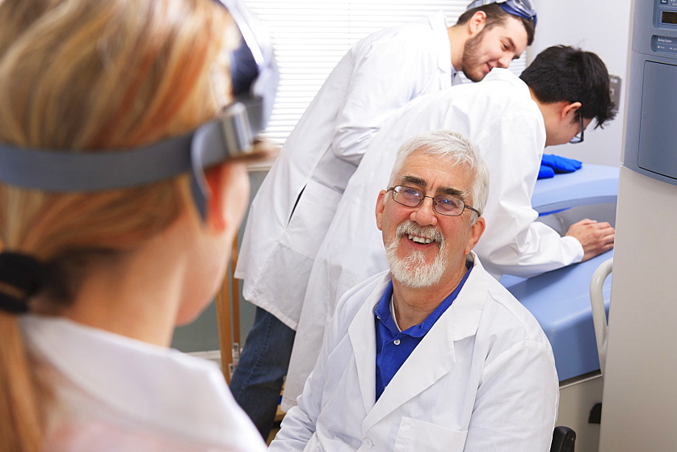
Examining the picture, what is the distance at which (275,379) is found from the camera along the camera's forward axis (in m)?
2.45

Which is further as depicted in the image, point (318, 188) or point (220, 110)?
point (318, 188)

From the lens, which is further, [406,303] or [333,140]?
[333,140]

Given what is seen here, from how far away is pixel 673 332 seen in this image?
1525mm

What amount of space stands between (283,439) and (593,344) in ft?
2.51

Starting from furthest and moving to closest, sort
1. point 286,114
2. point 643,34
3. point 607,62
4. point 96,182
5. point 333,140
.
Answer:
point 286,114 → point 607,62 → point 333,140 → point 643,34 → point 96,182

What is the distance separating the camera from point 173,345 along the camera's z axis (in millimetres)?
3511

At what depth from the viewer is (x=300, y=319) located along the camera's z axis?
7.29 ft

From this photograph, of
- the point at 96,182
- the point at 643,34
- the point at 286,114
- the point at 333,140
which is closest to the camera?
the point at 96,182

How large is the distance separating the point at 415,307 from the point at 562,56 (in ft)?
3.41

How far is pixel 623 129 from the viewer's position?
5.30ft

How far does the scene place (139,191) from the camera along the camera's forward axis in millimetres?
527

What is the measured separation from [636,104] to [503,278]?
751 mm

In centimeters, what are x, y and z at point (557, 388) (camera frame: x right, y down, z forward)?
(42, 31, 152)

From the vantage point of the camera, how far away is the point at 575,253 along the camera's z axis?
2.13 metres

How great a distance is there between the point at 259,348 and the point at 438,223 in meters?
0.98

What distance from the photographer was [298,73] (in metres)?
3.47

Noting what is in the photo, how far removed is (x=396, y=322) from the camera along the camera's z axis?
1.71m

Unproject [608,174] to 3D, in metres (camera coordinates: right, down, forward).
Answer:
(0.88, -0.17, 2.59)

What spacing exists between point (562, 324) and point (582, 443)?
0.31 metres

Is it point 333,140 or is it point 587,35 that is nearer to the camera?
point 333,140

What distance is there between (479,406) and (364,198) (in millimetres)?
755

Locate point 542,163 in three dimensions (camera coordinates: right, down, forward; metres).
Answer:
(0.68, -0.21, 2.65)
